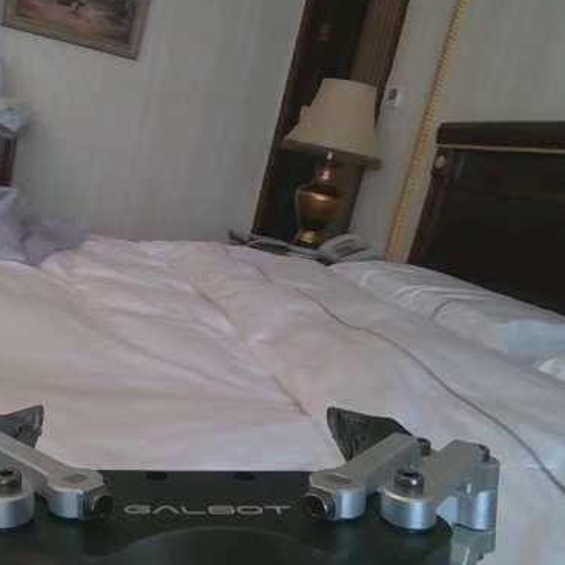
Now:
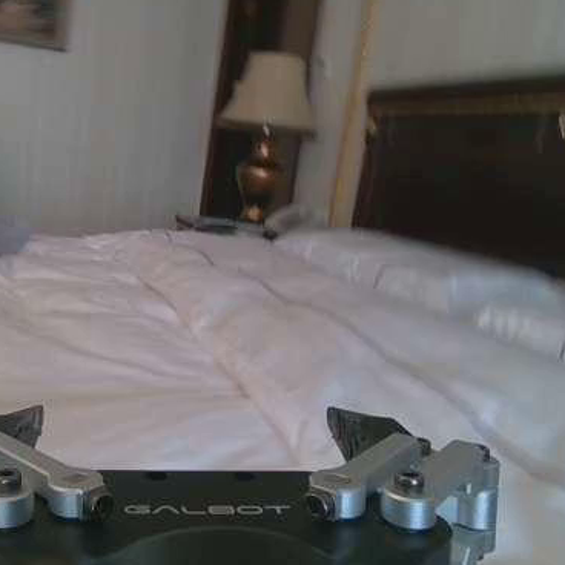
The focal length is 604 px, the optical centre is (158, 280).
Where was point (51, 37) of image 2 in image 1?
[124, 45]
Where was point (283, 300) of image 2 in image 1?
[341, 323]
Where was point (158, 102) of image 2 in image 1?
[222, 117]
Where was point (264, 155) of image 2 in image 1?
[325, 181]
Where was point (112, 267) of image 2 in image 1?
[168, 274]
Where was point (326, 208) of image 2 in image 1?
[383, 240]
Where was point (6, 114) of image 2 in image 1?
[73, 115]
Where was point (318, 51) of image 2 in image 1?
[391, 82]
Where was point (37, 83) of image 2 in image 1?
[106, 88]
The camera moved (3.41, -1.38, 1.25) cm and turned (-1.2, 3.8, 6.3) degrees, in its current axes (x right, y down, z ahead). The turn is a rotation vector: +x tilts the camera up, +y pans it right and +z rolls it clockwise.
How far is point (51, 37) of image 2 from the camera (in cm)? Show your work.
Same point in image 1: (124, 45)
Lens distortion: small
Without the rotation = (124, 45) rotated by (1.2, -3.8, -6.3) degrees = (56, 36)
Parallax in x = 56 - 51 = 5 px, too small to triangulate
Depth: about 346.9 cm
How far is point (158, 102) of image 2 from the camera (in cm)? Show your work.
Same point in image 1: (222, 117)
Lens distortion: small
Without the rotation = (222, 117) rotated by (1.2, -3.8, -6.3) degrees = (163, 100)
Parallax in x = 163 - 158 = 5 px, too small to triangulate
Depth: about 373.8 cm
